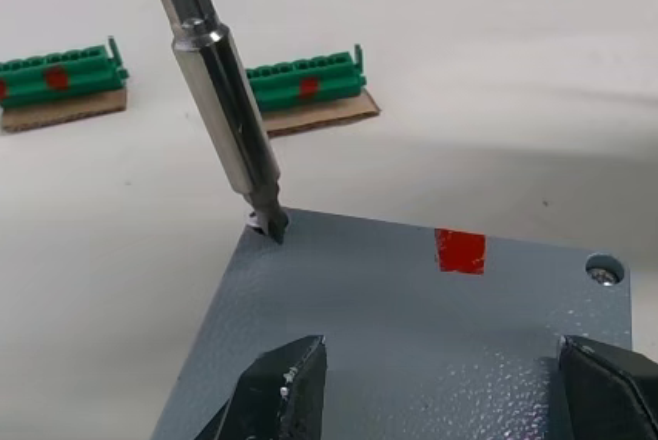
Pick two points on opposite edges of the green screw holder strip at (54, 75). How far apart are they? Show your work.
Actual size ≈ 1.6 cm
Edges: (50, 55), (59, 99)
Apparent size = √((59 - 50)² + (99 - 55)²) = 45 px
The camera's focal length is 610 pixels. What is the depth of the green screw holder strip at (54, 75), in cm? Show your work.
Depth = focal length · actual size / apparent size = 610 · 1.6 / 45 = 21.7 cm
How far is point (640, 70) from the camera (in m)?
0.25
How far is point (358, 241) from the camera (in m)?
0.12
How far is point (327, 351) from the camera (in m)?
0.10
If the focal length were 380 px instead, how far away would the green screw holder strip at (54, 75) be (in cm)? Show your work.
Depth = focal length · actual size / apparent size = 380 · 1.6 / 45 = 13.5 cm
